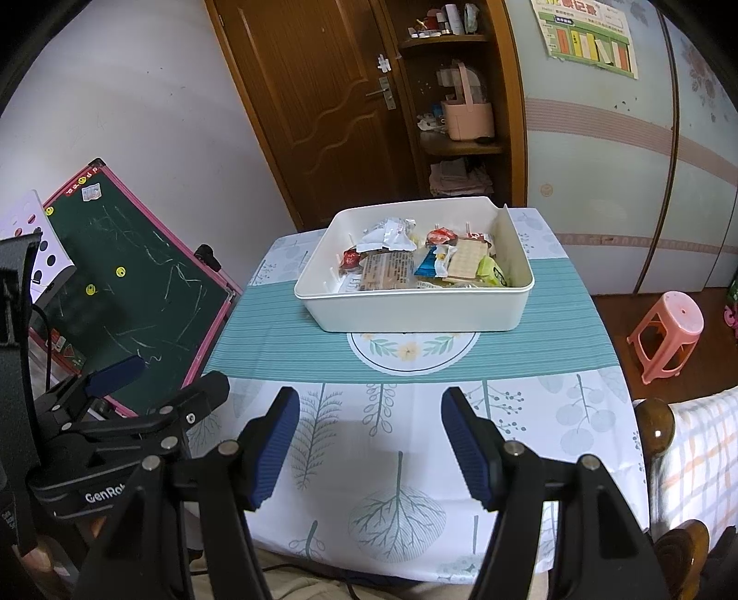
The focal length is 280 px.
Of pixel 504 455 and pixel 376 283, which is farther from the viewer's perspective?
pixel 376 283

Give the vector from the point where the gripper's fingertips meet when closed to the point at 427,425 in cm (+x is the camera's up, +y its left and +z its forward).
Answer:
(-8.4, -6.4, 16.7)

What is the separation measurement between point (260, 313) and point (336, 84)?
1.326 metres

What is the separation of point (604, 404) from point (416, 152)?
1.457 metres

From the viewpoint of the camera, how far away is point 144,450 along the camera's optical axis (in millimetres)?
71

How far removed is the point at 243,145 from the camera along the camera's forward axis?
1.225 meters

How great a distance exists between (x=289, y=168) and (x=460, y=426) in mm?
1774

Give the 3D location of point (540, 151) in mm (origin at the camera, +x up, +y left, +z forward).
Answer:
(551, -565, 685)

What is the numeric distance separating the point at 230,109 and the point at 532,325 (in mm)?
1659

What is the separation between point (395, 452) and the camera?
0.933 ft

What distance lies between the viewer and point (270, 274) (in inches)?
23.37

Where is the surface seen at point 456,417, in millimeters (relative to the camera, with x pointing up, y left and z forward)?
(-37, -32, 98)

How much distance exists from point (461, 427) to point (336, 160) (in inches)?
65.23

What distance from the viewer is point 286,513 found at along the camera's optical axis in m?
0.256

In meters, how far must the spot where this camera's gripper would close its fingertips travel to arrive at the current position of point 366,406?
0.215

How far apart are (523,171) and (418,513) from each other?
3.170ft

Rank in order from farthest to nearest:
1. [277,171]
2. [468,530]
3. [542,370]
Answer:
1. [277,171]
2. [542,370]
3. [468,530]

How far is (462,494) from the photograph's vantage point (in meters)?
0.234

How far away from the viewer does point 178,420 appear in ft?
0.312

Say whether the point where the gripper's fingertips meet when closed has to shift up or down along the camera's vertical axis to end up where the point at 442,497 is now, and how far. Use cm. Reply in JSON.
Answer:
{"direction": "down", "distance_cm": 14.5}

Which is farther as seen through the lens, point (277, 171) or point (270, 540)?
point (277, 171)

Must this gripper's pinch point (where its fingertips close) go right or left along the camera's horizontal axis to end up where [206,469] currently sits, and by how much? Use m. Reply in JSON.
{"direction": "left", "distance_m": 0.048}

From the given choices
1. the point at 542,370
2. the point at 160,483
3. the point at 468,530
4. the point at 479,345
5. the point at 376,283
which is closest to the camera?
the point at 160,483

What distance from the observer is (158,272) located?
618 millimetres

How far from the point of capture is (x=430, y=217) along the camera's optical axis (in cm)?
48.8

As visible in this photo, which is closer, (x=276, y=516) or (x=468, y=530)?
(x=468, y=530)

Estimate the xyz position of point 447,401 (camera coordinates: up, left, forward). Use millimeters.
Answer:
(-34, -32, 108)
